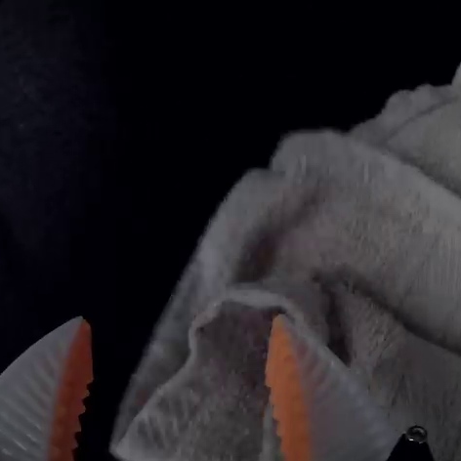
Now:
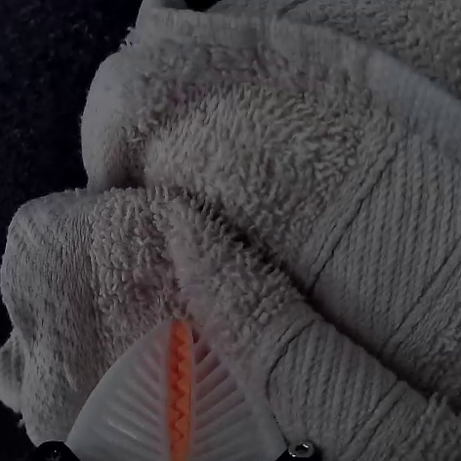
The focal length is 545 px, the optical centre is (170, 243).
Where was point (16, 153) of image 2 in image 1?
[155, 206]
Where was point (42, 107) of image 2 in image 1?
[177, 170]
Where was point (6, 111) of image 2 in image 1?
[139, 172]
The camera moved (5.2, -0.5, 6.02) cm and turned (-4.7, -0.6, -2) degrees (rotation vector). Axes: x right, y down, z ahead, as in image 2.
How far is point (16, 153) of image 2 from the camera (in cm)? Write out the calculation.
Same point in image 1: (155, 206)
Lens distortion: too large to triangulate
Depth by eye ≈ 18.4 cm
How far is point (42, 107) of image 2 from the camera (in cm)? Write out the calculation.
Same point in image 1: (177, 170)
Lens distortion: too large to triangulate
Depth by eye ≈ 18.0 cm
